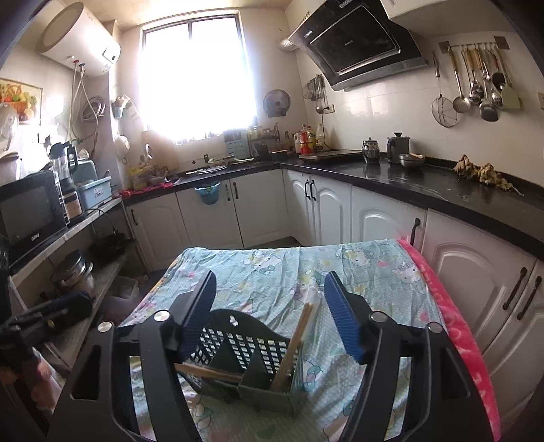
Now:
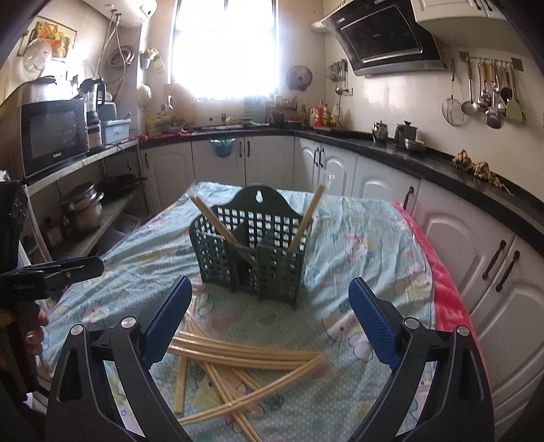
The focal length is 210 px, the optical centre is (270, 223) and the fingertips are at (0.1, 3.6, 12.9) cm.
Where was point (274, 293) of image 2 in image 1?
[271, 407]
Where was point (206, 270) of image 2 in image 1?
[197, 386]
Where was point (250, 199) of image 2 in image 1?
[225, 322]
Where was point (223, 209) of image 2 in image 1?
[200, 328]
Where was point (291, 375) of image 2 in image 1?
out of view
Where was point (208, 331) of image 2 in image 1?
out of view
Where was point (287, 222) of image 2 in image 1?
[272, 343]
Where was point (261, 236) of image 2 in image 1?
[248, 354]
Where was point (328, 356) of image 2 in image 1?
out of view
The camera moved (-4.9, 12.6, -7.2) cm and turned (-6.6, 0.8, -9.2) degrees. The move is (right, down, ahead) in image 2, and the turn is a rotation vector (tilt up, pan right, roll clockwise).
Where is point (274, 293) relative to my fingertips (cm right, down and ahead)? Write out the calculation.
In image 1: (271, 407)
Lens distortion: too large to triangulate
Estimated depth ≈ 31.0 cm
Right of the camera ≈ 0.7 cm
Down from the camera ≈ 10.9 cm
Offset = (right, down, depth) − fingertips = (0.7, 10.9, 31.0) − (0.1, 3.6, 12.9) = (0.6, 7.3, 18.1) cm
Between the fingers? no
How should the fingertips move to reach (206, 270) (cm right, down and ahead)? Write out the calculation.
In image 1: (197, 386)
Lens distortion: too large to triangulate
Estimated depth ≈ 33.7 cm
Right of the camera ≈ -10.7 cm
Down from the camera ≈ 8.0 cm
Offset = (right, down, depth) − fingertips = (-10.7, 8.0, 33.7) − (0.1, 3.6, 12.9) = (-10.8, 4.4, 20.8) cm
Between the fingers? no
